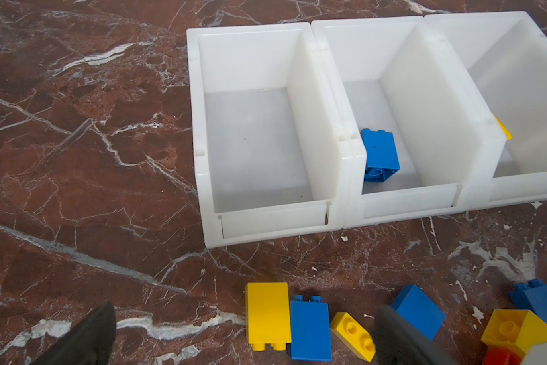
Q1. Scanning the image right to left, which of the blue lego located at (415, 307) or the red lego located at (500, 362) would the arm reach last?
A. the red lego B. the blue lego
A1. B

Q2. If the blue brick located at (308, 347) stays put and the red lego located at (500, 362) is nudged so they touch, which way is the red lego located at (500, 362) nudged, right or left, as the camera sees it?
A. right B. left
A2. B

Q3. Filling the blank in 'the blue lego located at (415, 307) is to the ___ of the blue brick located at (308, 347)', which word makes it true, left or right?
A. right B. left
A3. A

